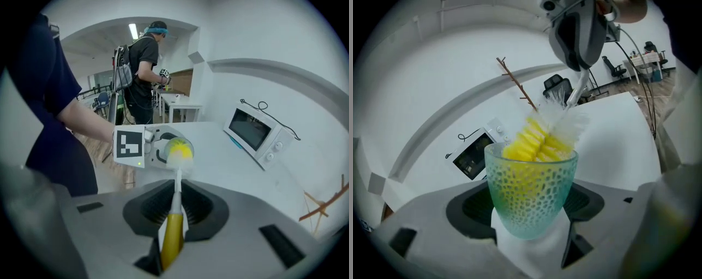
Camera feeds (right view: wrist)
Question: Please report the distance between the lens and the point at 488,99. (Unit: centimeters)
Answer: 91.5 cm

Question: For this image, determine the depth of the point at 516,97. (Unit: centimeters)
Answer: 110.7 cm

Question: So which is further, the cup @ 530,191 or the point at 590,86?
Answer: the point at 590,86

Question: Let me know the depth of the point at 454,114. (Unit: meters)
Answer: 0.715 m

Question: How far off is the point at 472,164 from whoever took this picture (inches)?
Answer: 16.5 in

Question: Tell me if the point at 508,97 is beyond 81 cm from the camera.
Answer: yes

